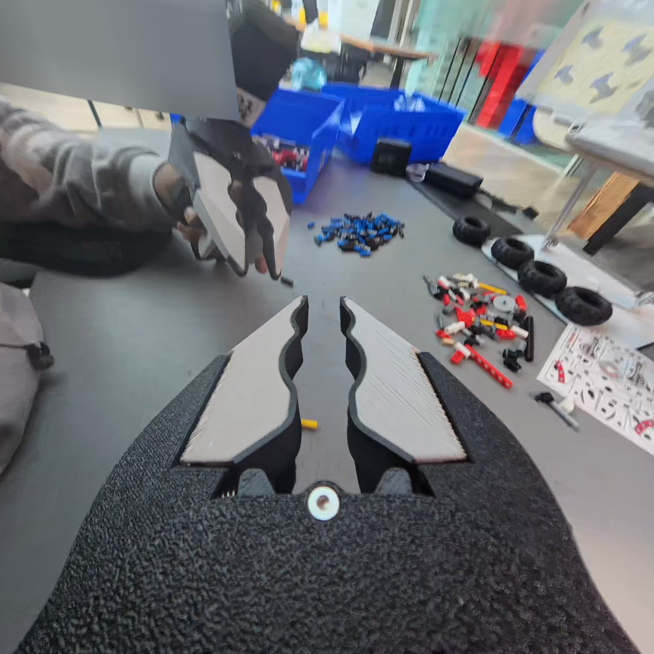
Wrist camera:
Input: Along the viewing direction, how far away is point (642, 82)?
(a) 27.5 cm
(b) 14.2 cm
(c) 102.6 cm
(d) 53.1 cm
Output: a
Input: Tell me how far into the scene point (511, 374) sits, measured from the camera.
(a) 14.5 cm
(b) 51.9 cm
(c) 7.7 cm
(d) 27.5 cm
Output: d
Input: Point (626, 383) — depth?
(a) 28.4 cm
(b) 17.9 cm
Output: a
Input: Distance of point (626, 383) relative to point (483, 452)?
(a) 16.9 cm
(b) 35.2 cm
(c) 153.0 cm
(d) 73.4 cm
Output: b
Input: Point (563, 8) is how far from point (461, 262)?
(a) 2058.6 cm
(b) 239.6 cm
(c) 490.7 cm
(d) 1005.1 cm
Output: c
Input: Give me the depth of point (64, 237).
(a) 48.8 cm
(b) 29.9 cm
(c) 11.3 cm
(d) 18.4 cm
Output: b
Input: Say the depth of point (461, 262).
(a) 9.5 cm
(b) 40.0 cm
(c) 81.8 cm
(d) 19.5 cm
Output: b
Input: Looking at this photo, what's the depth of point (483, 452)?
(a) 1.0 cm
(b) 6.5 cm
(c) 1.9 cm
(d) 3.5 cm
Output: b
